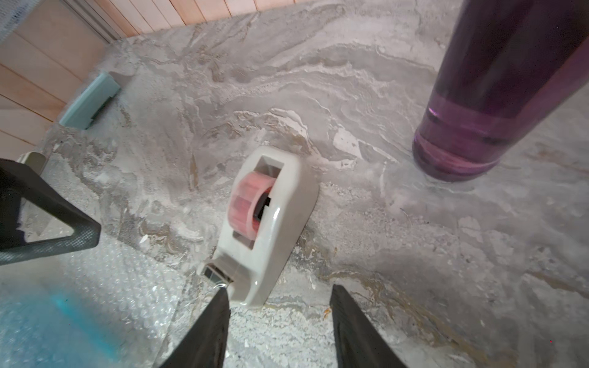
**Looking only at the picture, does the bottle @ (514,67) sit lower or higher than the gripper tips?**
higher

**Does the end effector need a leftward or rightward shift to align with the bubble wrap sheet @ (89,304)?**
left

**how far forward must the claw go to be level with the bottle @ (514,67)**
3.0 centimeters

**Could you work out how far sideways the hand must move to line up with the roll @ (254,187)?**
left 2.2 centimeters

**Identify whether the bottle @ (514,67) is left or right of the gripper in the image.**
right

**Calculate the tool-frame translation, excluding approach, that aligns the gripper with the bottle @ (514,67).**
right 9.1 centimeters, up 8.9 centimeters

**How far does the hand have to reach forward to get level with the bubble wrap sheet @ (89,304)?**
9.1 centimeters

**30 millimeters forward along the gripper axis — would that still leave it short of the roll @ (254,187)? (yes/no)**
yes

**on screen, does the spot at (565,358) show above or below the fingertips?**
below

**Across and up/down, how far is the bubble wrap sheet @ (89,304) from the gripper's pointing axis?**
left 22.9 centimeters, down 14.1 centimeters

